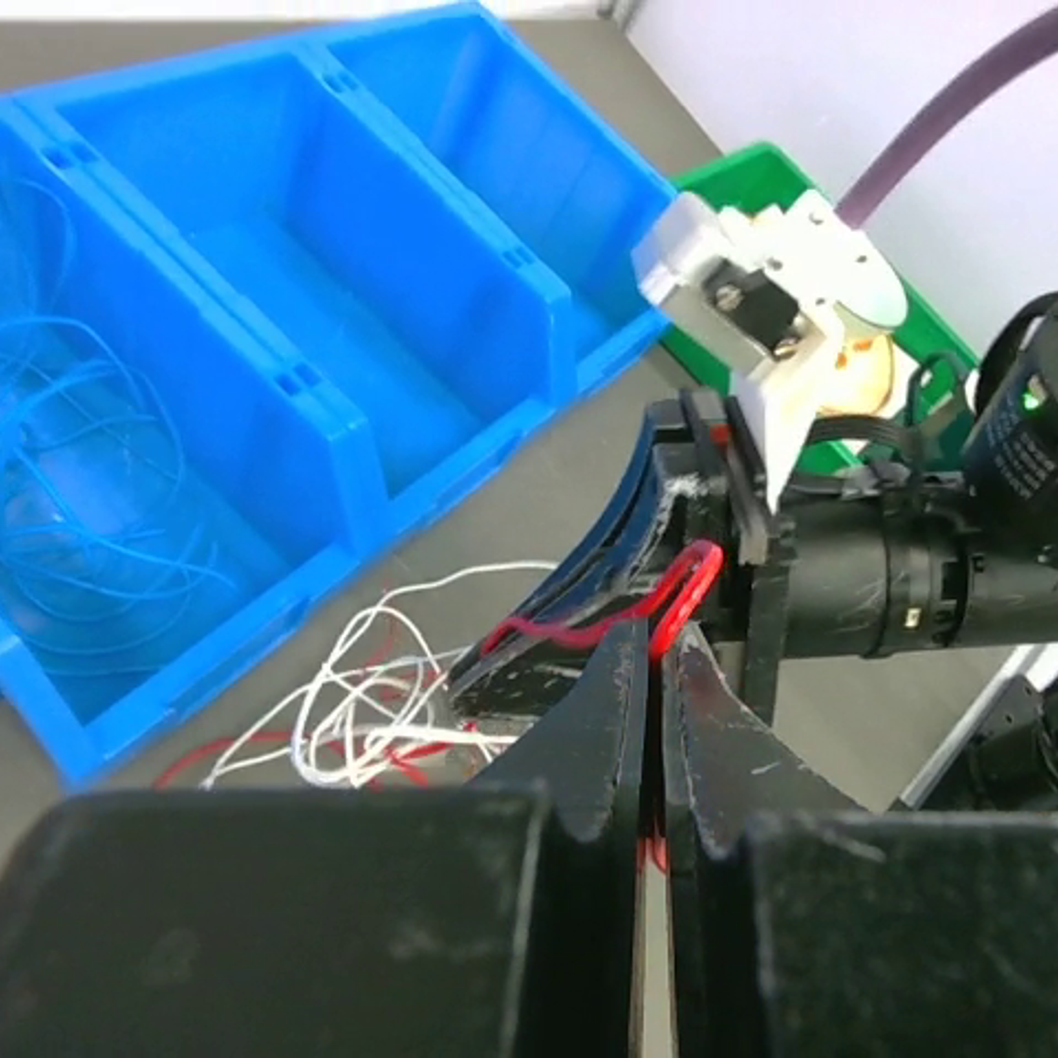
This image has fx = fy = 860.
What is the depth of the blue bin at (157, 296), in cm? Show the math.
True span ≈ 24.4 cm
Opposite edges: (34, 91), (394, 542)
Apparent span = √((394 - 34)² + (542 - 91)²) = 577 px
Depth = focal length × true span / apparent span = 860 × 24.4 / 577 = 36.4 cm
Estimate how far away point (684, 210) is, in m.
0.21
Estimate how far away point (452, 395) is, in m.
0.54
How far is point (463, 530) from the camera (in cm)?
49.8
